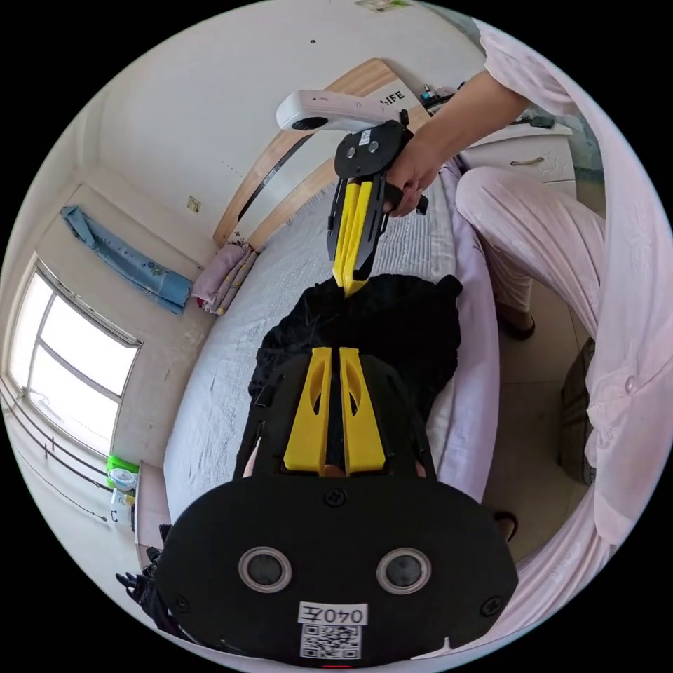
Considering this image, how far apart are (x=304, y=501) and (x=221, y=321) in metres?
1.980

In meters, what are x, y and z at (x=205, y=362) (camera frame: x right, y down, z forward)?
(-1.159, 0.182, 1.435)

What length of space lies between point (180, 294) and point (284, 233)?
1.325 metres

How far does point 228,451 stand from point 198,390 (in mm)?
962

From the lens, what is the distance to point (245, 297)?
134.1cm

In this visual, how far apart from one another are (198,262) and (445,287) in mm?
2610

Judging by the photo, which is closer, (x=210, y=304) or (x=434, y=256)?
(x=434, y=256)

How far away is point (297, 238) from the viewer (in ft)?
3.744

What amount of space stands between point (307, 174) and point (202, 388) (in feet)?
5.526

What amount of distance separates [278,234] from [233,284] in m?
0.663

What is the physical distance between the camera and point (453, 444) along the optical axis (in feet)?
0.644

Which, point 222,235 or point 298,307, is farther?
point 222,235

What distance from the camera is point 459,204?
0.335 meters

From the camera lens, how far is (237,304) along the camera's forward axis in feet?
4.798

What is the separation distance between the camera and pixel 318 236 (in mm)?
872

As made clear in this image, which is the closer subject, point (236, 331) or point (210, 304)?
point (236, 331)

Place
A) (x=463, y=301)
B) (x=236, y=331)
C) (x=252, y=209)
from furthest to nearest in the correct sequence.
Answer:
(x=252, y=209), (x=236, y=331), (x=463, y=301)

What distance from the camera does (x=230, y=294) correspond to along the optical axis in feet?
5.657

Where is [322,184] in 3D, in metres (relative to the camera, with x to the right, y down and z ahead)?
(-0.135, -1.128, 1.153)

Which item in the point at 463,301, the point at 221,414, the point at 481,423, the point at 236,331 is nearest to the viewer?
the point at 481,423

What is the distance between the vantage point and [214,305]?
64.79 inches

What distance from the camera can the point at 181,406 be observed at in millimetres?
1566

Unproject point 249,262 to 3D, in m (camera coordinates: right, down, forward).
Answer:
(-0.956, -0.806, 1.817)
